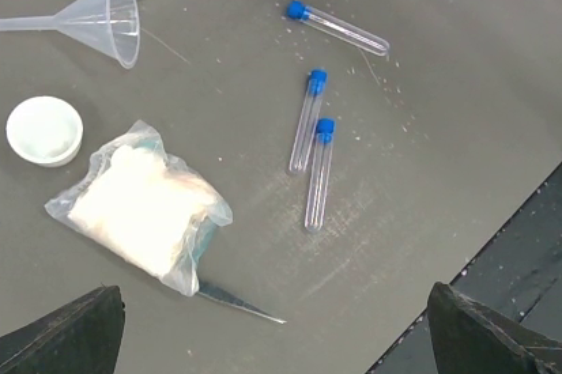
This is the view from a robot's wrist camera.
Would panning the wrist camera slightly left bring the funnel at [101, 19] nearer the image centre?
yes
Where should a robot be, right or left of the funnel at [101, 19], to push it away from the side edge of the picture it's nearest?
left
